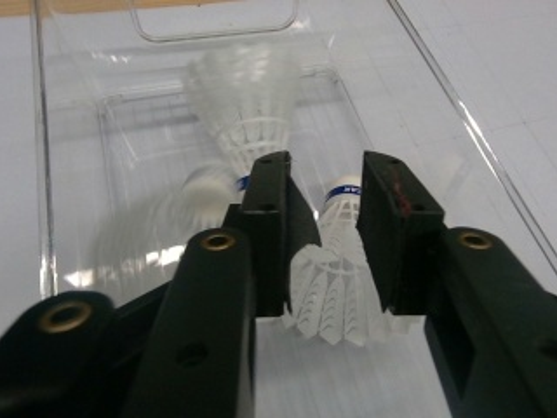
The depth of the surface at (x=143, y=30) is 26.3 centimetres.
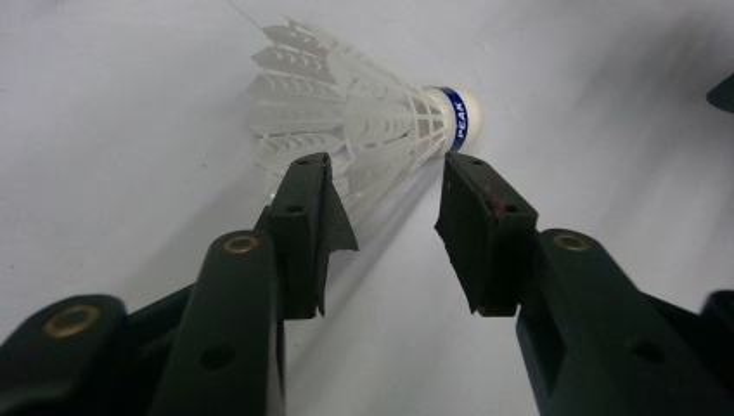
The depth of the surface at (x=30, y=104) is 11.9 centimetres.
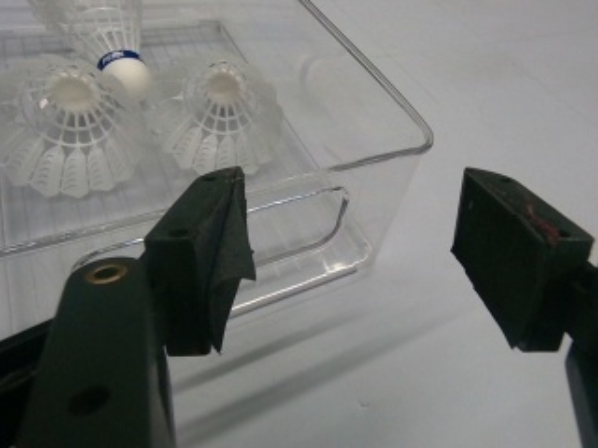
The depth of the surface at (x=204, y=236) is 8.2 centimetres.
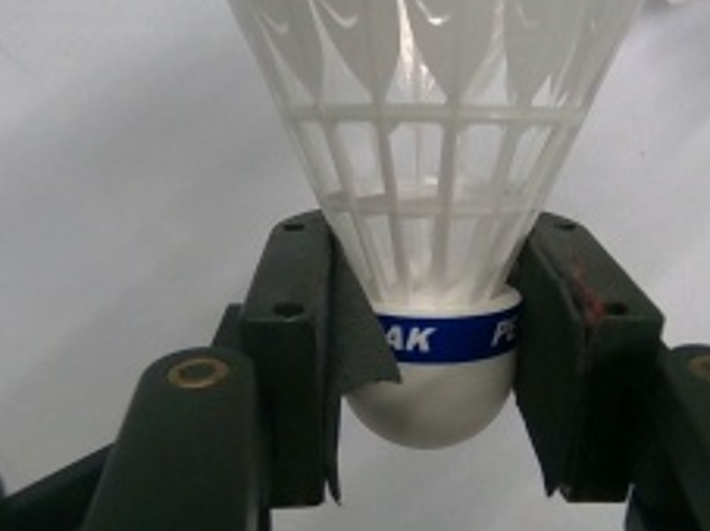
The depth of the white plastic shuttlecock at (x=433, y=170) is 8.5 centimetres.
